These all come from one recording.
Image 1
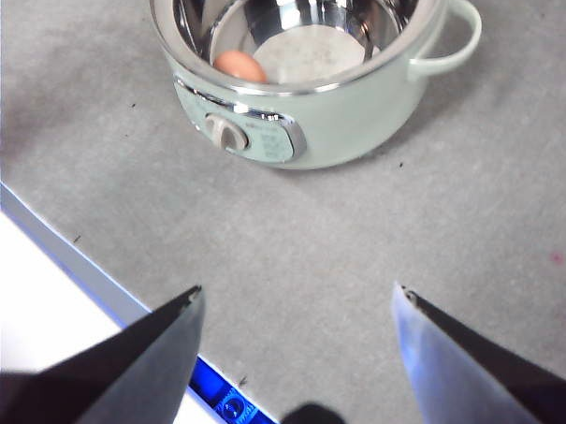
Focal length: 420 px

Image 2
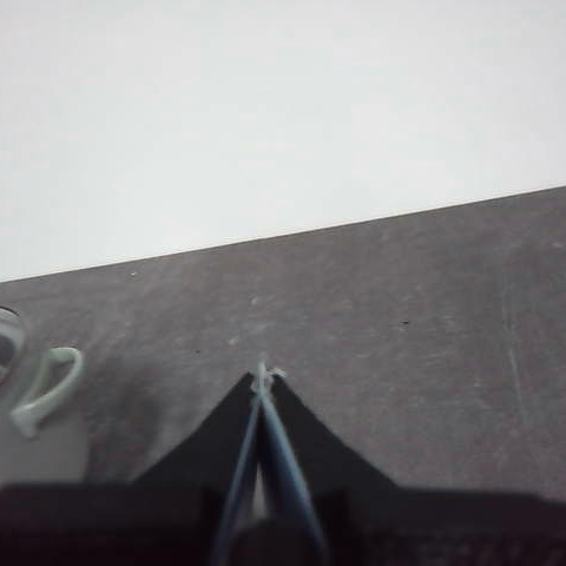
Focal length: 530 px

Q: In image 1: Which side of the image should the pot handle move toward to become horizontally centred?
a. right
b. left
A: b.
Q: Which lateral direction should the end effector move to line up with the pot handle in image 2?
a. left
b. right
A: a.
